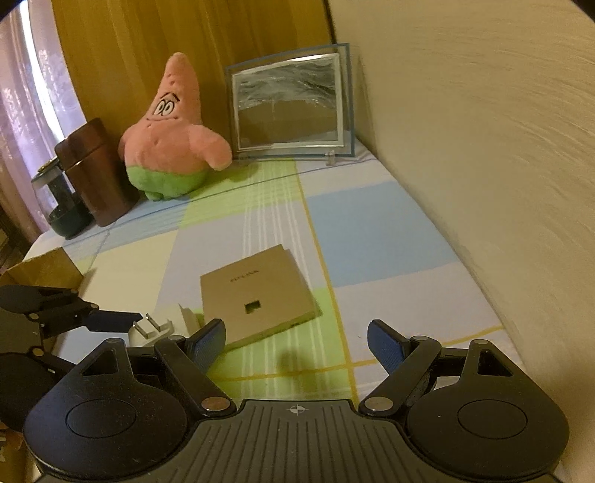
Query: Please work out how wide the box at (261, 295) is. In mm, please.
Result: 87
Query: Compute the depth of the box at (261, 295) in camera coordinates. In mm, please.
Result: 219
